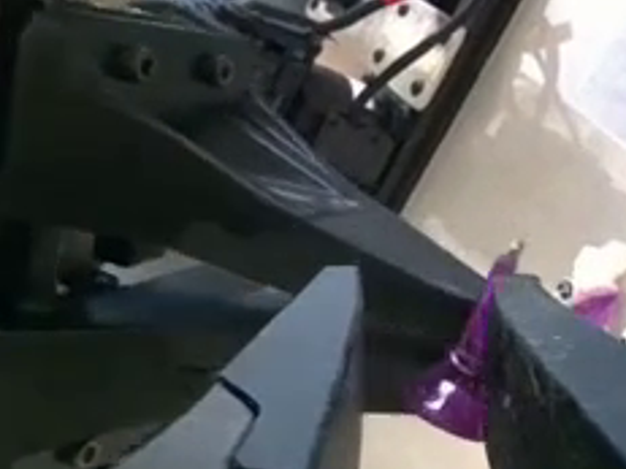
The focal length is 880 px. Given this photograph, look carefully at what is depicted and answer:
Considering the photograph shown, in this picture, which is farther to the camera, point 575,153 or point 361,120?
point 361,120

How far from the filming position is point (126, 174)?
5.10 inches

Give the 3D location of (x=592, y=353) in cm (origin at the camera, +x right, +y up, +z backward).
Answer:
(2.6, -1.1, -8.2)

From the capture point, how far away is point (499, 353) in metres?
0.096

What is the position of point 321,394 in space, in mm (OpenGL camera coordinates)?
(1, -13, -75)

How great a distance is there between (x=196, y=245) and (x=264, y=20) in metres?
0.304

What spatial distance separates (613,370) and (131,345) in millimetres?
80

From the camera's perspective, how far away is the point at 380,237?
0.134m

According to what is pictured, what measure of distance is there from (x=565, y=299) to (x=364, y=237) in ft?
0.800

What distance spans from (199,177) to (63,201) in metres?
0.020

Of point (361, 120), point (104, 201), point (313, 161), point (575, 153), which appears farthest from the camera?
point (361, 120)

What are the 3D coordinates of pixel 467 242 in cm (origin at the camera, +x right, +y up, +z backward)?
(7.6, -0.3, -43.0)

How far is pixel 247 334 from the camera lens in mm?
140

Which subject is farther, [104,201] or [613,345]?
[104,201]

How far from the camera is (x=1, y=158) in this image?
0.143m

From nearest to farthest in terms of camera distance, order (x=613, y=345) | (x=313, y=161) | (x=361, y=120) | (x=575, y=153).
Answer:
(x=613, y=345) < (x=313, y=161) < (x=575, y=153) < (x=361, y=120)

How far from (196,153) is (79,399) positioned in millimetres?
42

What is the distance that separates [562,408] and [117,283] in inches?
3.81

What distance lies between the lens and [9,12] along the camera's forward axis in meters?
0.139

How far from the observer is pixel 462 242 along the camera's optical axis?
0.435 metres

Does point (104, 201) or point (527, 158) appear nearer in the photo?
point (104, 201)

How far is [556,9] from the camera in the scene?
1.379 feet

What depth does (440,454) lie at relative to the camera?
16.03 inches
